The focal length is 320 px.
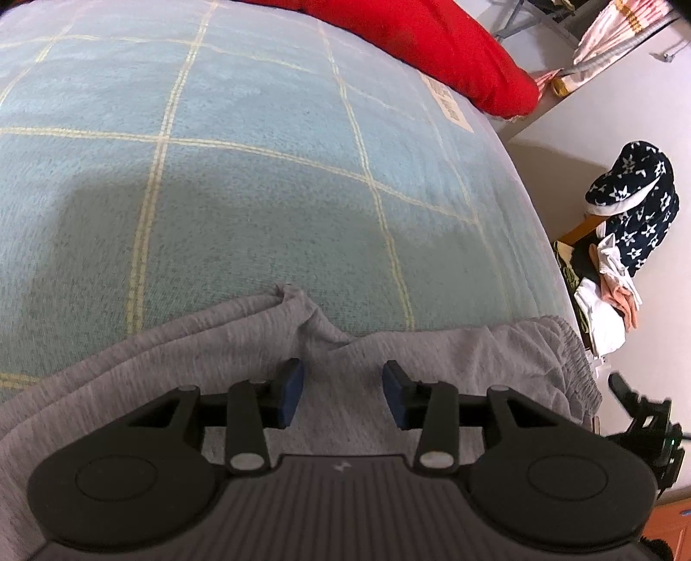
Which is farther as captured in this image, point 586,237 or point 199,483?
point 586,237

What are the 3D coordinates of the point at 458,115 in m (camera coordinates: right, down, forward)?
(0.209, -0.318, 0.499)

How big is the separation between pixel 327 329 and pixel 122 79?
0.243m

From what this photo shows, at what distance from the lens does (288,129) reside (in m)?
0.230

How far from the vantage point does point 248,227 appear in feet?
0.575

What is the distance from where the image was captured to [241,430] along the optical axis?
0.076m

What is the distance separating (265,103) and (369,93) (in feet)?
0.547

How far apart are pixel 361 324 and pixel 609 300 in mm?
1018

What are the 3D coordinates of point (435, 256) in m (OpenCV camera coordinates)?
(0.076, -0.027, 0.262)

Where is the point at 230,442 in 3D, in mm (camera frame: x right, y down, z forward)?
(-29, 38, 70)

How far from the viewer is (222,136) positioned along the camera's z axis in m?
0.191

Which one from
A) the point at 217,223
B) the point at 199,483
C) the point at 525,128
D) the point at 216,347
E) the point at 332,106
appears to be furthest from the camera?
the point at 525,128

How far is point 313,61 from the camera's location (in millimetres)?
307

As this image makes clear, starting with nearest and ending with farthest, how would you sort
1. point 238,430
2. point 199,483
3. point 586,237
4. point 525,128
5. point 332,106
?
point 199,483 < point 238,430 < point 332,106 < point 586,237 < point 525,128

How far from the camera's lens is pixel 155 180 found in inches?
5.97

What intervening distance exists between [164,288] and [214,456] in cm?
8.0

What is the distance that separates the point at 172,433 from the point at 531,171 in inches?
70.10

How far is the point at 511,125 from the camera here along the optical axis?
1.481 metres

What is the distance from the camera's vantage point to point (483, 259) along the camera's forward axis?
31.1cm

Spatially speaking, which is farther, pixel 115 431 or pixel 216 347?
pixel 216 347

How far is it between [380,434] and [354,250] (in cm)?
11.8

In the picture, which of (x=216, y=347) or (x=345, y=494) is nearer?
(x=345, y=494)

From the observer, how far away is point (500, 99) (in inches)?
23.01
